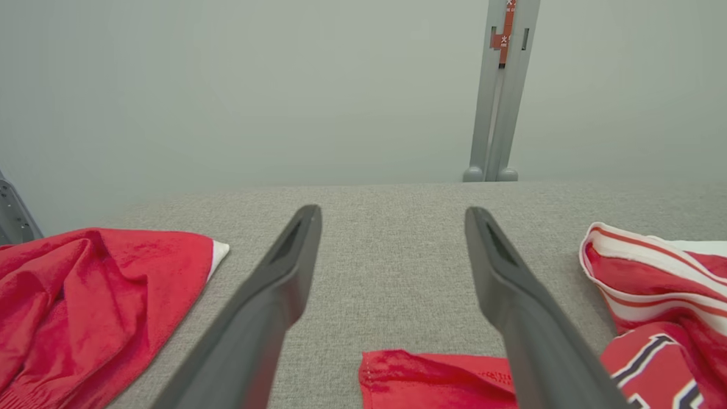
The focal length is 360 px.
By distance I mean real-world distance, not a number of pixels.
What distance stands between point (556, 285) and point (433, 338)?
0.347 ft

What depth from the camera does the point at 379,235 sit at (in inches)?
12.68

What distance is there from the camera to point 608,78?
1.955 feet

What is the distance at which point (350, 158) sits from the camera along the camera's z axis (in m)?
0.71

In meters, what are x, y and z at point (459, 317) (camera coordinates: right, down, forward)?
(0.065, 0.076, 0.240)

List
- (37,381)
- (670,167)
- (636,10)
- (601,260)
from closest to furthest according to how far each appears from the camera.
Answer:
(37,381)
(601,260)
(636,10)
(670,167)

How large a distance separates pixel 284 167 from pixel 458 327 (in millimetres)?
566

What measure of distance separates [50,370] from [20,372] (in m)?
0.01

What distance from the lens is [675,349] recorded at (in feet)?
0.52

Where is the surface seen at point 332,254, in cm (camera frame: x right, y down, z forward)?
(-2.5, 4.1, 30.2)

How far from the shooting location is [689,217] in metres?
0.33

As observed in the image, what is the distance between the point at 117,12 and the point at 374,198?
0.56 metres

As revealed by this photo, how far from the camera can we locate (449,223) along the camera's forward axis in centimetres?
33.1

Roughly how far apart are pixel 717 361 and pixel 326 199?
1.052ft

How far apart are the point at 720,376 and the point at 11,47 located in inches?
38.68

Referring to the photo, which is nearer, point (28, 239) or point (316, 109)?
point (316, 109)

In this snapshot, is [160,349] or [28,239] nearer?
[160,349]

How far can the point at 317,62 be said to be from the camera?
2.032 ft

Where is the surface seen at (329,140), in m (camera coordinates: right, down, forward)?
(-0.063, -0.126, 0.695)

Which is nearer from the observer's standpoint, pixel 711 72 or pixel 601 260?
pixel 601 260

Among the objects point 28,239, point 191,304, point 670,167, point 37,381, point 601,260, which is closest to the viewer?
point 37,381

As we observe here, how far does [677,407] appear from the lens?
13.7 cm

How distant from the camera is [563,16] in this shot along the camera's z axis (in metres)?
0.55
